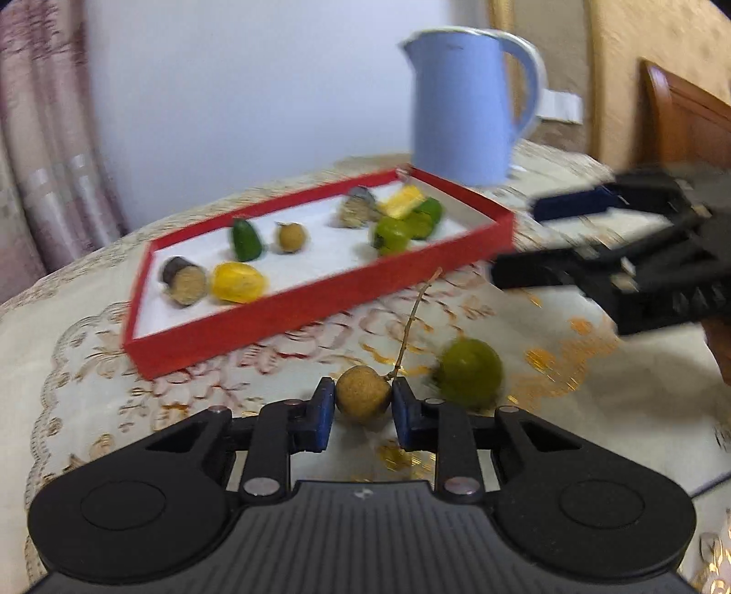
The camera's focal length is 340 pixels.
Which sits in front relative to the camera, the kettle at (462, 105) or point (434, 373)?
point (434, 373)
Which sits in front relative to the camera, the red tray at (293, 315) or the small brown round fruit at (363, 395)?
the small brown round fruit
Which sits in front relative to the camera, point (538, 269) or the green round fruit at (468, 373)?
point (538, 269)
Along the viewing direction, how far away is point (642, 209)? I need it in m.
~0.139 m
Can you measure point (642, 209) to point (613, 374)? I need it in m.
~0.100 m
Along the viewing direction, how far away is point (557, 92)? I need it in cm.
~74.7 cm
